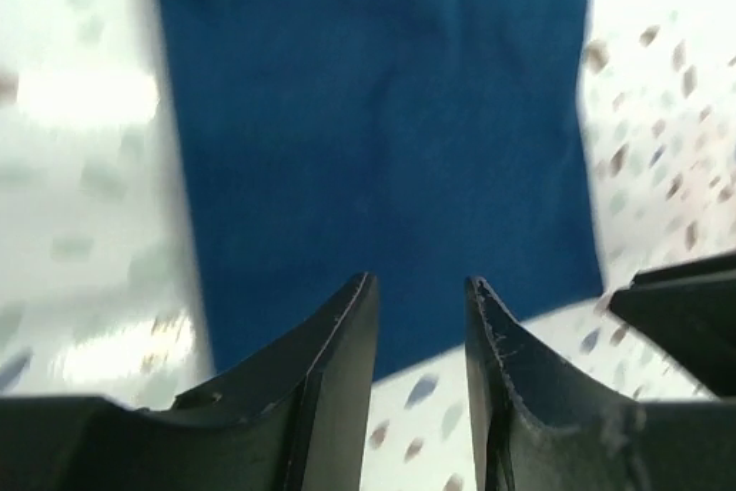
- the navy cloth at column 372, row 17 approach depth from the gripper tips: 5.6 inches.
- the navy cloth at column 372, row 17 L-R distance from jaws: 1.0 inches to the left.
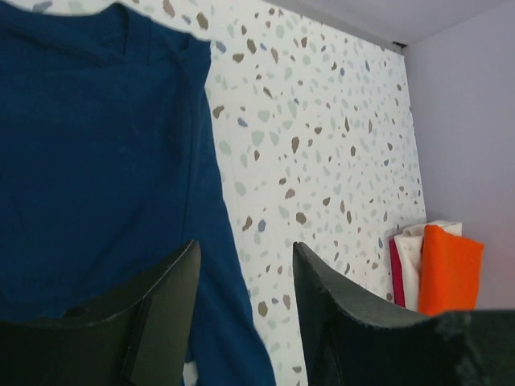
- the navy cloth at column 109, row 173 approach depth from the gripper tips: 4.6 inches.
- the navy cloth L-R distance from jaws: 4.9 inches to the left.
